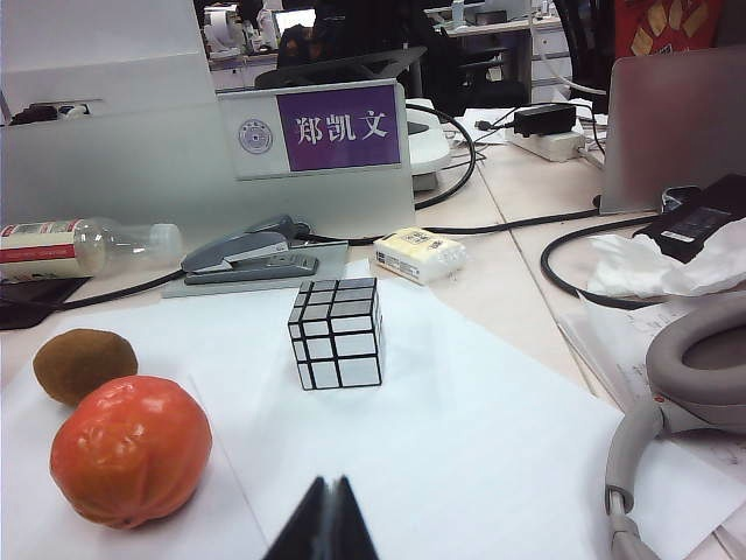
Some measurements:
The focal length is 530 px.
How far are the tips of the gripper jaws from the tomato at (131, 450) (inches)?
The fingertips are 7.9 inches from the tomato at (131, 450).
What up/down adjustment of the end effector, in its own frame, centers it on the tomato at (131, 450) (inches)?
The up/down offset of the tomato at (131, 450) from the tool axis, in the gripper's frame, is 4.8 inches down.
